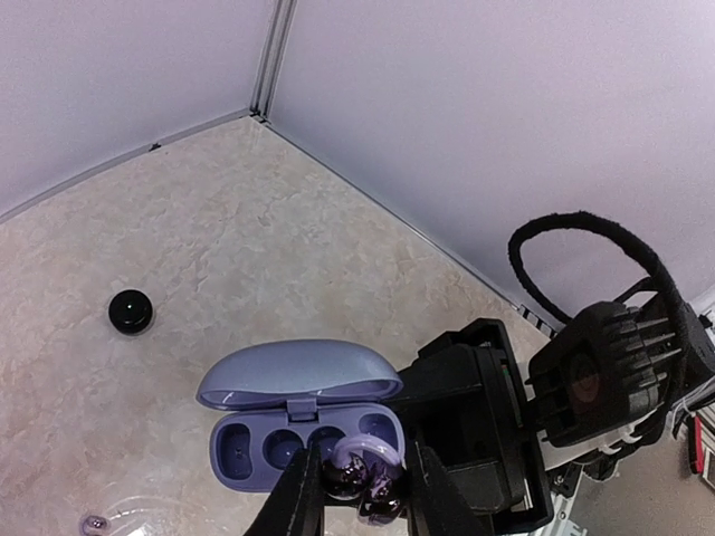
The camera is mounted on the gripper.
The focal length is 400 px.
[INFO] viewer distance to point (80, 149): 473 millimetres
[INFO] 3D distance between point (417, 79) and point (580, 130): 260 millimetres
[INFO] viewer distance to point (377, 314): 493 millimetres
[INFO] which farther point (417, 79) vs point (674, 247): point (417, 79)
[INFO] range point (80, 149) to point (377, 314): 501 millimetres
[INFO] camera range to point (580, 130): 463 millimetres
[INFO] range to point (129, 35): 419 millimetres
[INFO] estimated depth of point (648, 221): 458 millimetres
